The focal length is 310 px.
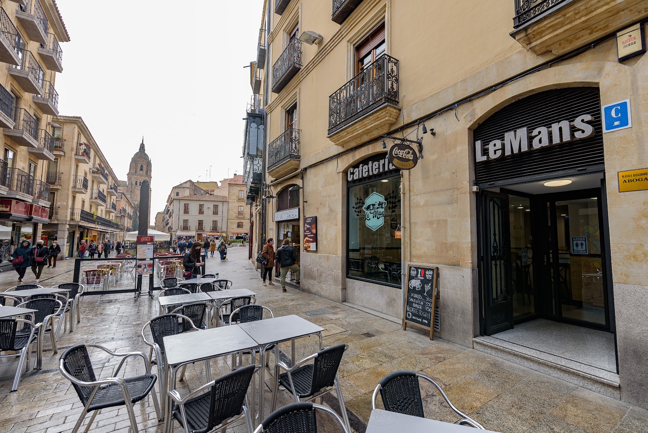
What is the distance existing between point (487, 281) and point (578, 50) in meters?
3.48

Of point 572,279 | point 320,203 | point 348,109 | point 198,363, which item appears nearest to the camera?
point 198,363

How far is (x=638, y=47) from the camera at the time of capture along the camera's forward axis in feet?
11.4

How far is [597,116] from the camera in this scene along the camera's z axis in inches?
154

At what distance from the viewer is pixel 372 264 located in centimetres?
793

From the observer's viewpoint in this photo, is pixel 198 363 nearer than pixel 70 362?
No

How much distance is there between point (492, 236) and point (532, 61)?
2752 mm

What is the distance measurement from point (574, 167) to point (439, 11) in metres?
3.93

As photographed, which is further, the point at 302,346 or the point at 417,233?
the point at 417,233

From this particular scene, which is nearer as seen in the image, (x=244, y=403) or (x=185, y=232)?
(x=244, y=403)

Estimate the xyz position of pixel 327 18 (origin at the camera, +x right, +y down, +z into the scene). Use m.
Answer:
(0.11, -6.30, 9.88)

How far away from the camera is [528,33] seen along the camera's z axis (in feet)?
13.6

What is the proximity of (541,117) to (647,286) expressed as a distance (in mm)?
2520

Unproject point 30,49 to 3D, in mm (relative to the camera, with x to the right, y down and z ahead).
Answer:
(-15886, -9057, 16844)

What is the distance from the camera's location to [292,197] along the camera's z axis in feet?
39.4

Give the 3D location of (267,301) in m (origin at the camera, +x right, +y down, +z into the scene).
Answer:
(-1.60, 2.40, 8.80)

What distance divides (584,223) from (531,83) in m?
3.12

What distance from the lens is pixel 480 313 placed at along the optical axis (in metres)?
5.17

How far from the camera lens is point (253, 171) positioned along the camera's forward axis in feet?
52.4

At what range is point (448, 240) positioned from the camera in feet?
18.3

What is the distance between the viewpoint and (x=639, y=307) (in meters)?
3.33

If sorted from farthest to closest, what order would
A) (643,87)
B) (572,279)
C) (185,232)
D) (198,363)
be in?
(185,232) → (572,279) → (198,363) → (643,87)

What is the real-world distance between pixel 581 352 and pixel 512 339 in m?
0.85
